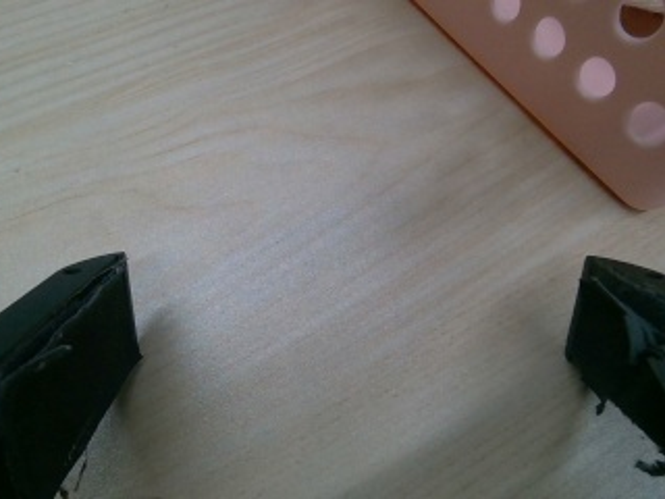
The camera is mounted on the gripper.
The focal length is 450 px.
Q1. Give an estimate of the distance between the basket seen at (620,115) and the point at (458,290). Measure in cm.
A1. 5.5

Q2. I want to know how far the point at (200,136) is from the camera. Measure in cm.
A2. 12.5

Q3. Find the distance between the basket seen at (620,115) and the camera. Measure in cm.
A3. 10.7

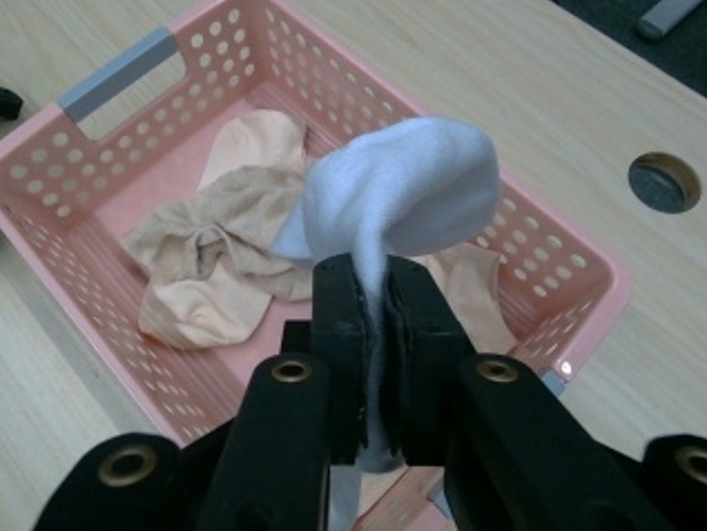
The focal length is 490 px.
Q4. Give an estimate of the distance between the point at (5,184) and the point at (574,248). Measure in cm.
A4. 31.4

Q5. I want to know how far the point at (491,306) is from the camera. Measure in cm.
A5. 30.1

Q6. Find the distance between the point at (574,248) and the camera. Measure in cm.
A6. 25.2

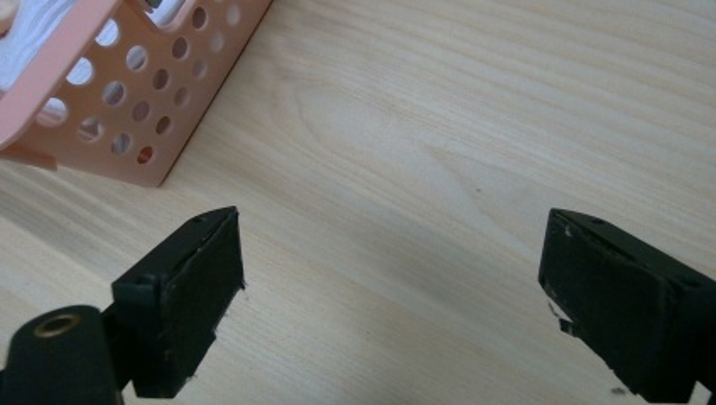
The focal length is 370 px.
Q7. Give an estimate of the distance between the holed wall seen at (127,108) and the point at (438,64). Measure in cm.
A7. 13.5

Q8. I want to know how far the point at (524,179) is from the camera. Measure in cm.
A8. 16.3

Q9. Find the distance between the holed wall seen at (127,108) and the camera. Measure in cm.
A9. 13.5

